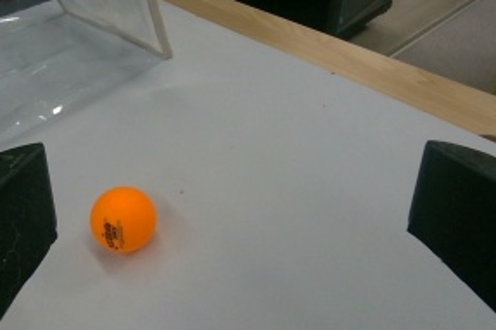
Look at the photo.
Quick check: the ball at pixel 123,218 wider than 2.1 cm? Reply YES or NO. YES.
